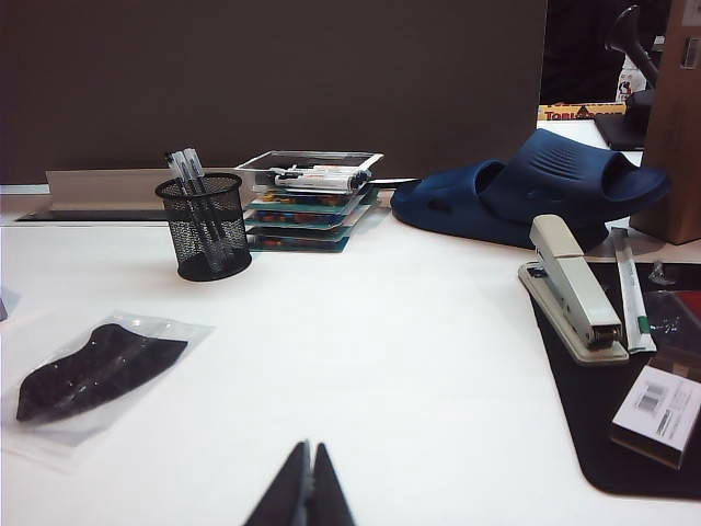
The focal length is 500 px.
In this picture, how far from the camera is the mask at x=96, y=368? Close to 412mm.
In this picture, how far from the camera is the surface at x=493, y=254? Close to 558mm.
In this picture, how far from the camera is the surface at x=388, y=461? Close to 306mm.
In this picture, how far from the camera is the surface at x=421, y=166? Close to 754mm.
In this picture, how far from the camera is the surface at x=88, y=182? Close to 827mm.
In this picture, how far from the camera is the surface at x=473, y=385? Close to 363mm.
How far does the surface at x=425, y=53 lie from the point of view of this shot? 684mm, roughly.
How far is the surface at x=317, y=32 from where the picture was taken? That's 697mm.
